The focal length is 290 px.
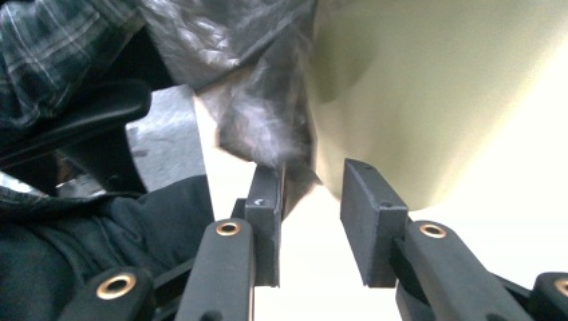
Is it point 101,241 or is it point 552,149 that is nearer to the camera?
point 552,149

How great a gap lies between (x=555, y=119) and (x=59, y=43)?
1.615 feet

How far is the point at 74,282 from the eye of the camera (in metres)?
0.282

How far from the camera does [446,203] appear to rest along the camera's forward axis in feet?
0.727

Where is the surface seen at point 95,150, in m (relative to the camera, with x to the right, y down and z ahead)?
(-0.273, -0.016, 0.421)

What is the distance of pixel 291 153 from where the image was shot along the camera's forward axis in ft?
0.304

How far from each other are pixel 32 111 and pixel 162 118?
1333 millimetres

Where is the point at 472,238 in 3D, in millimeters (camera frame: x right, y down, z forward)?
(133, 54, 203)

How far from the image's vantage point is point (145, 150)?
1471 millimetres

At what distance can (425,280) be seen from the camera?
0.199ft

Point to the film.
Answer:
(268, 121)

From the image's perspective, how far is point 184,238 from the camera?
347 millimetres

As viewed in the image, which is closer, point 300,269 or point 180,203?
point 300,269

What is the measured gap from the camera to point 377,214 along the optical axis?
0.244 ft

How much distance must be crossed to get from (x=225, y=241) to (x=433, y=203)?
19.1 cm

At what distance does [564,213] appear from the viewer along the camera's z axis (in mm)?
200

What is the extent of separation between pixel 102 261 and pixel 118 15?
0.272 m

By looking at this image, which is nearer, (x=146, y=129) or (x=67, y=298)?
(x=67, y=298)
